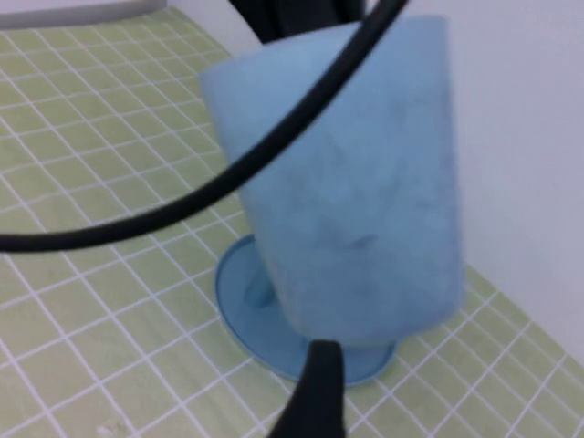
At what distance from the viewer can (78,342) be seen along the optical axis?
43.2cm

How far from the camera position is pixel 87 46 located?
2.415 ft

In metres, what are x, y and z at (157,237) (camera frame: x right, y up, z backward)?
(-0.124, -0.012, -0.536)

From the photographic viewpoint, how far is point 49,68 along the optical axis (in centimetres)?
67.4

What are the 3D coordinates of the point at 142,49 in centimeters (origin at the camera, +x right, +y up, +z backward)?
(-19.8, 24.6, -77.3)

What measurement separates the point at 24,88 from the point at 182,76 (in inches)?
8.08

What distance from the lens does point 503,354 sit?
0.585m

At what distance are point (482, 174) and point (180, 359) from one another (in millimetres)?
381

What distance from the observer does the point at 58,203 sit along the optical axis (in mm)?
527

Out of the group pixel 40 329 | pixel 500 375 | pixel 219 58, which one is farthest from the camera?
pixel 219 58

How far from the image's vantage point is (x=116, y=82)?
2.286 ft

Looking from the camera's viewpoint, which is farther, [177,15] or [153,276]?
[177,15]

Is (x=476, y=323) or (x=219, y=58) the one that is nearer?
(x=476, y=323)

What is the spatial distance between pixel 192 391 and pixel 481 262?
38.6cm

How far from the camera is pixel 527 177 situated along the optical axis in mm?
576

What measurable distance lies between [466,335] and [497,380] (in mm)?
54

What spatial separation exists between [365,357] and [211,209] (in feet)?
0.730

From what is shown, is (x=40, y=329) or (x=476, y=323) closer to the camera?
(x=40, y=329)

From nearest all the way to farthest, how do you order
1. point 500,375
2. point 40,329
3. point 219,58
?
point 40,329 < point 500,375 < point 219,58

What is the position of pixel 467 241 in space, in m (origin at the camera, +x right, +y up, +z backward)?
(0.217, -0.019, -0.657)

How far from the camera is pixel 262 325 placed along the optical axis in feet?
1.627

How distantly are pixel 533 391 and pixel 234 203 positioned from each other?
0.365 metres

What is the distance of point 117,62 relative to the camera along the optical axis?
0.730 metres
